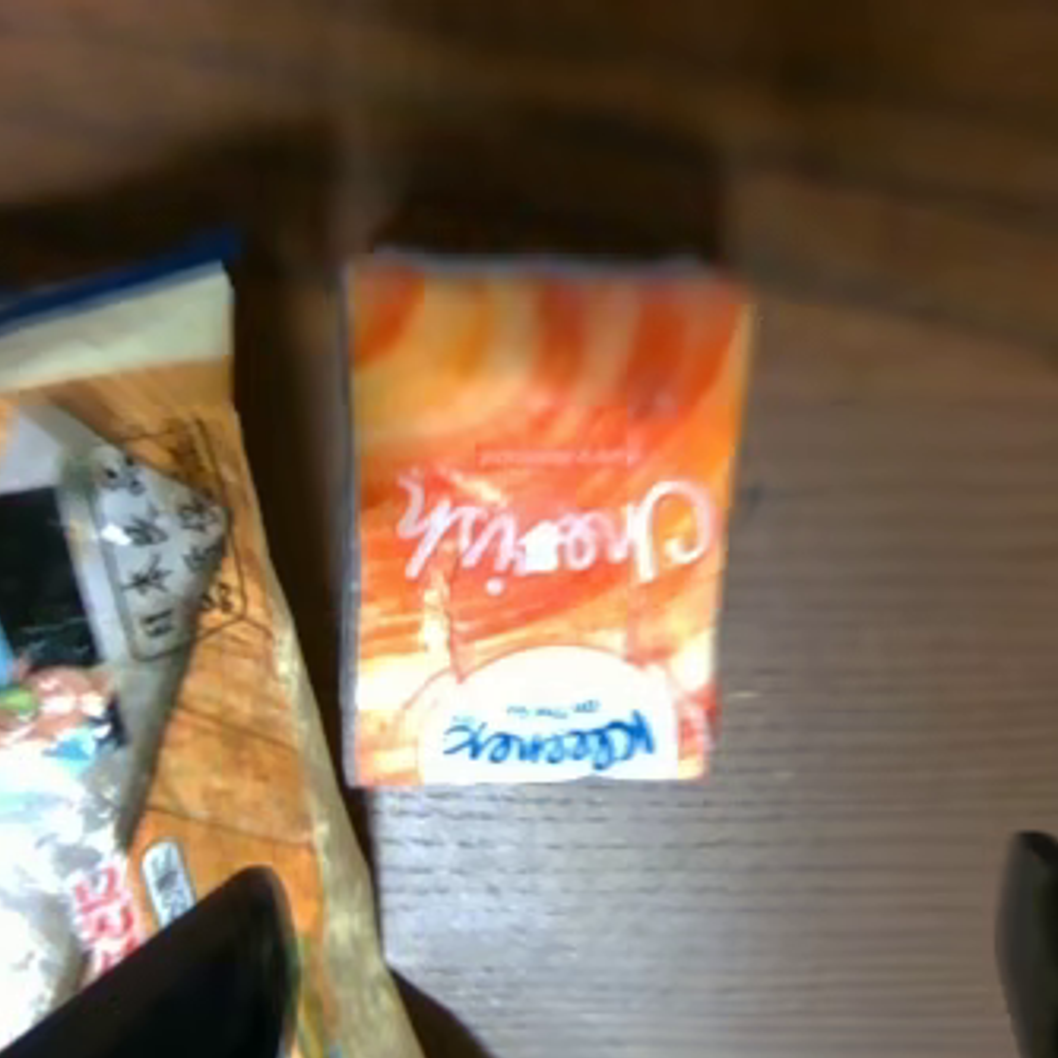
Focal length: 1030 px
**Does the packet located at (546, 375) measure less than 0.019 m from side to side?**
nope

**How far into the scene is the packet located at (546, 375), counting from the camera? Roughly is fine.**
0.13 m from the camera.

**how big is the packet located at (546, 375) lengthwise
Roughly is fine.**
Looks like 0.07 m.

